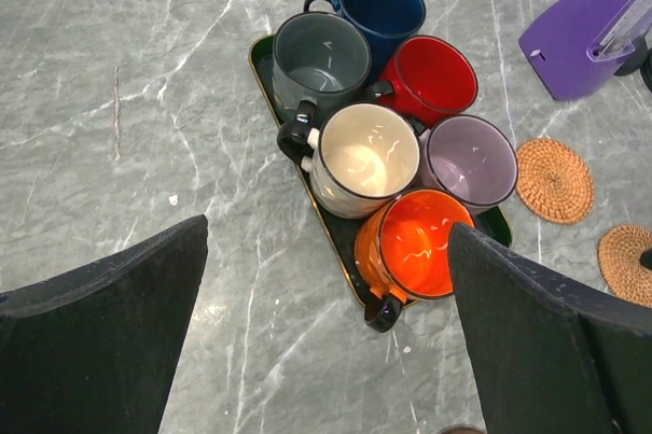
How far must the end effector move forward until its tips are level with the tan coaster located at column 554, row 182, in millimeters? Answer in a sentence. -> The axial distance from the jaws to the tan coaster located at column 554, row 182 is 231 mm.
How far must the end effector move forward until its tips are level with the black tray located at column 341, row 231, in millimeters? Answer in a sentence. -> The axial distance from the jaws to the black tray located at column 341, row 231 is 140 mm.
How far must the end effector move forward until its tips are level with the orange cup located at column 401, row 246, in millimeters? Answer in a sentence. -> The axial distance from the jaws to the orange cup located at column 401, row 246 is 128 mm.
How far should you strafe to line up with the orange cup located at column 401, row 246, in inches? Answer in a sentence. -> The TCP must translate sideways to align with the orange cup located at column 401, row 246, by 2.4 in right.
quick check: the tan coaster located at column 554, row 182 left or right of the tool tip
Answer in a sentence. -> For alignment with the tan coaster located at column 554, row 182, the direction of travel is right.
